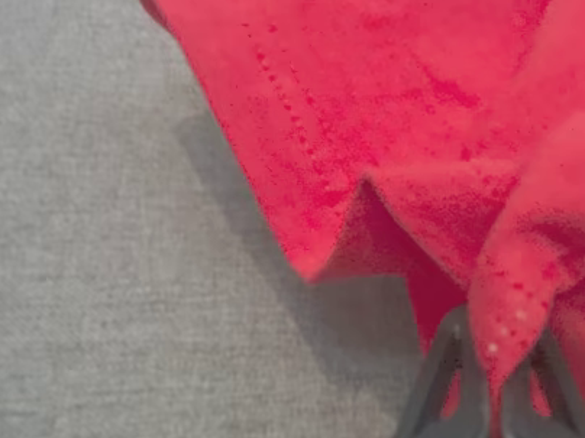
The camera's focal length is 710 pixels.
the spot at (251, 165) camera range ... 13.7 cm
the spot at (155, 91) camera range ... 20.2 cm
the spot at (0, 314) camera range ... 15.8 cm
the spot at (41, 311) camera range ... 15.8 cm
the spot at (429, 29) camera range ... 14.7 cm
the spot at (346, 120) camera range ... 14.0 cm
